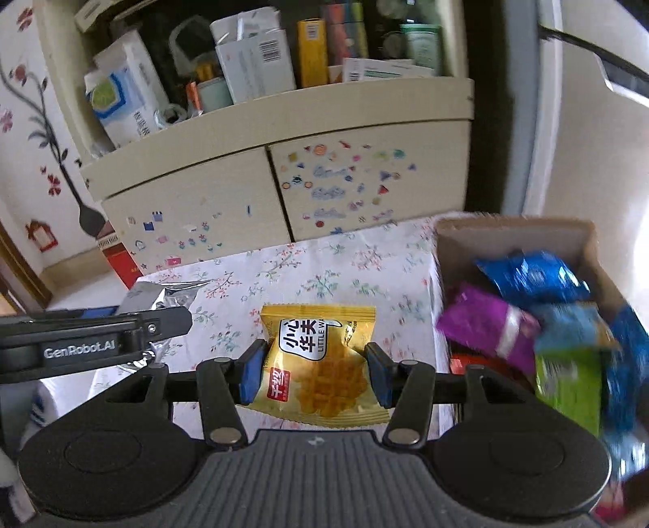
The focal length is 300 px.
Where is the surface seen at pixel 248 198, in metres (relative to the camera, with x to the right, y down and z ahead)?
(-0.087, -0.102, 0.377)

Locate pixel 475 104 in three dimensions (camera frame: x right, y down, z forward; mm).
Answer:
(258, -280, 381)

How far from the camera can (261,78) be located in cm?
28.0

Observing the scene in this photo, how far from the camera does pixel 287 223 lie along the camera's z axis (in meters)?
0.414

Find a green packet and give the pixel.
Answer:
(568, 386)

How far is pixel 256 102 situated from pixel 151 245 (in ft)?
0.860

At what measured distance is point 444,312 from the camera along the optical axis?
0.664 ft

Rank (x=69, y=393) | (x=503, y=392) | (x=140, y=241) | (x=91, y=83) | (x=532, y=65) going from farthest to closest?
(x=69, y=393) > (x=140, y=241) > (x=91, y=83) > (x=532, y=65) > (x=503, y=392)

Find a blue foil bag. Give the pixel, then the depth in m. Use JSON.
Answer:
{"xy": [531, 276], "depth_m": 0.200}

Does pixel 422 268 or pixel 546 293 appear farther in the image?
pixel 422 268

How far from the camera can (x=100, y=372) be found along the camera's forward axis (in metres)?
0.305

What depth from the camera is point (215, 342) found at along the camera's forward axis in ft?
1.038

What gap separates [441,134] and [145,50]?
41.4 cm

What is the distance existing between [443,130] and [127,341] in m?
0.390

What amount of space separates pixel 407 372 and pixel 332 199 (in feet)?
1.060

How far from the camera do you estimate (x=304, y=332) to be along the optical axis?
5.41 inches

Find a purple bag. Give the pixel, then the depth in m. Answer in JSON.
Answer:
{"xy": [487, 325], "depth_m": 0.184}

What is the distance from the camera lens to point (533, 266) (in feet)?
0.665

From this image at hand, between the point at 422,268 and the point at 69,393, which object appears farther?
the point at 69,393

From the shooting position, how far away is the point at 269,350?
0.135 m
